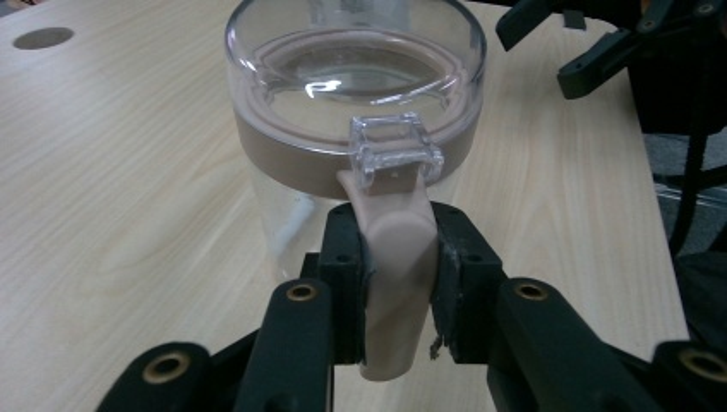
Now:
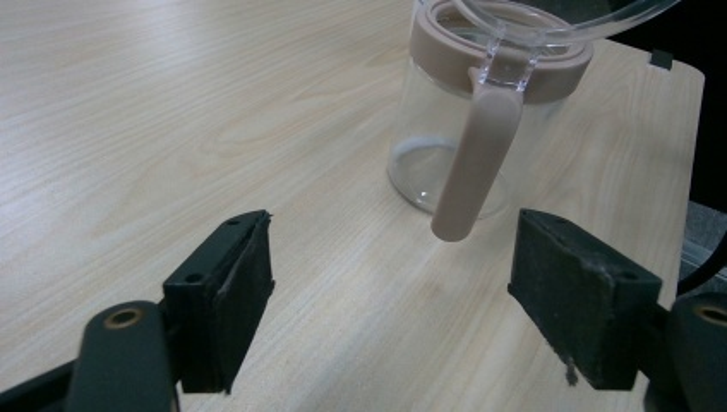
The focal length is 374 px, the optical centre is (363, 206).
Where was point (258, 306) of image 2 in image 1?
on the gripper
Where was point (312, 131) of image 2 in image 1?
[224, 218]
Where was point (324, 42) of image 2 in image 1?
[215, 85]
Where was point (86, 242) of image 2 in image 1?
out of view
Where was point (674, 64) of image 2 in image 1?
[587, 22]
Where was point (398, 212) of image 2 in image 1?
hidden
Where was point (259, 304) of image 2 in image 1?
on the gripper
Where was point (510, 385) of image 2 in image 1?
out of view
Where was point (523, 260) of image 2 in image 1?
on the gripper
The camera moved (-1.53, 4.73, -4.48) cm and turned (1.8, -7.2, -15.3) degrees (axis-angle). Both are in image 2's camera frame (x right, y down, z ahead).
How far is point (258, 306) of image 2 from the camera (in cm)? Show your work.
Same point in image 1: it moves with the camera, so can't triangulate
Depth by eye ≈ 8.8 cm
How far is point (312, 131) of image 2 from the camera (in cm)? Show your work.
Same point in image 1: (224, 218)
Lens distortion: small
Without the rotation = (224, 218) rotated by (-1.8, 7.2, 15.3) degrees = (275, 199)
Parallax in y = 199 − 131 = 68 px
Pixels from centre = 199 − 206 = -7 px
Depth = (focal length × move down − pixels from centre × move ahead) / parallax = (374 × 4.73 − (-7) × (-4.48)) / 68 = (1769.02 − 31.36) / 68 = 1737.66 / 68 = 25.6 cm
